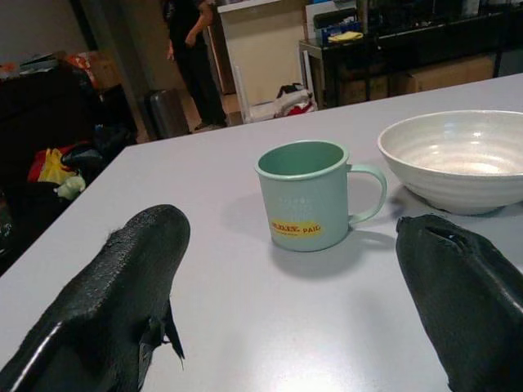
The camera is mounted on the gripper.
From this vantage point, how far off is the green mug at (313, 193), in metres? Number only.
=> 0.262
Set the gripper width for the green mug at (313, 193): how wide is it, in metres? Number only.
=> 0.103
